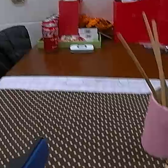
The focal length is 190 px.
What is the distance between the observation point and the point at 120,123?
1.266 feet

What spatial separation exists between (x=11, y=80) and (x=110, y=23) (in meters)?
0.617

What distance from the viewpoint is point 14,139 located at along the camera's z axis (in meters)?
0.347

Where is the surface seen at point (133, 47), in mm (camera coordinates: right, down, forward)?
(227, -174, 839)

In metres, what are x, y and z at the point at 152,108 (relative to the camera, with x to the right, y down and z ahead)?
(0.105, 0.038, 0.275)

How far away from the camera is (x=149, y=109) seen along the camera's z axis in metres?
0.287

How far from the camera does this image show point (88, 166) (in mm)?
293

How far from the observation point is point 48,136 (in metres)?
0.357

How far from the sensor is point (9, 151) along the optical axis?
0.320 meters

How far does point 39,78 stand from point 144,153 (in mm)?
381

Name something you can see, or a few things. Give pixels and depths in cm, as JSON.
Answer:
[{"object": "pink cylindrical cup", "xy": [167, 126], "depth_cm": 25.9}]

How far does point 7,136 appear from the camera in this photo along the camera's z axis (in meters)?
0.354

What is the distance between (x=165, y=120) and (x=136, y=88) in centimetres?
25.8

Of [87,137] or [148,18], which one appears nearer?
[87,137]

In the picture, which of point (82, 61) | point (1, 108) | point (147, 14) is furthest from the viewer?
point (147, 14)

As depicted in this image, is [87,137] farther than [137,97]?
No

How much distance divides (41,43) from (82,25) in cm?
25.0

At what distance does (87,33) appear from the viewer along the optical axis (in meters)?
0.914
